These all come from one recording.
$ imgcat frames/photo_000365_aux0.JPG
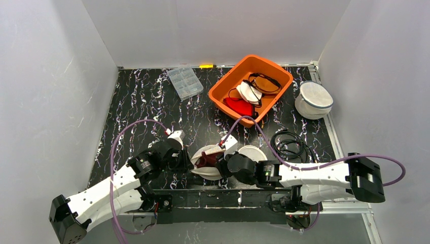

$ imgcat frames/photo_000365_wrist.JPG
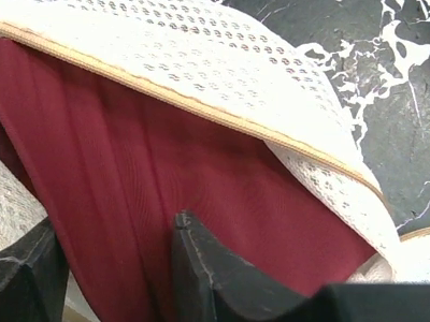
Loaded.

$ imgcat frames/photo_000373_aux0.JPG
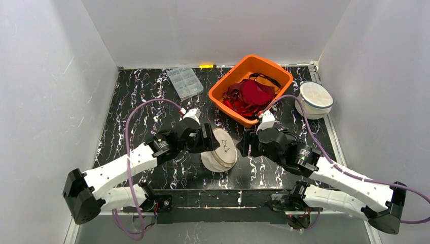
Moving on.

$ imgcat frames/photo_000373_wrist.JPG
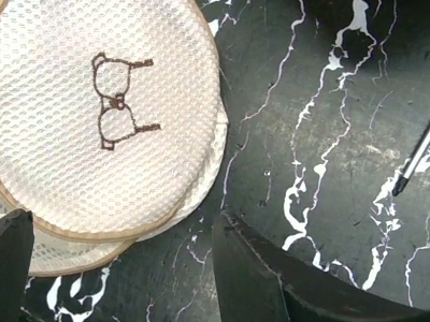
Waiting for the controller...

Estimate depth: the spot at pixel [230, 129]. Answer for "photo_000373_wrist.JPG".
It's about 32.2 cm away.
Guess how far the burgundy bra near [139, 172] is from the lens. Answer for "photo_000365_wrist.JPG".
The camera is 15.3 cm from the burgundy bra near [139, 172].
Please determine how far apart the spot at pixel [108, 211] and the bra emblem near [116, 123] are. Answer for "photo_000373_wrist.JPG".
Approximately 5.2 cm.
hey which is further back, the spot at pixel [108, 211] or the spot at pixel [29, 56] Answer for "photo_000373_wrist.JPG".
It's the spot at pixel [108, 211].
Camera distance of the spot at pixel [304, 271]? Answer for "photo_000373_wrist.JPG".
Its depth is about 9.6 cm.
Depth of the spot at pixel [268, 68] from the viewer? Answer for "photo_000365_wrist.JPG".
I'd estimate 15.6 cm.
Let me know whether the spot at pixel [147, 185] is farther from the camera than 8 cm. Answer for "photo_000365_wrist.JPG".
yep
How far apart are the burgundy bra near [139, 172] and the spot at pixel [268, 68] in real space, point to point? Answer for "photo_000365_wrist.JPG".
Around 5.4 cm, point to point.
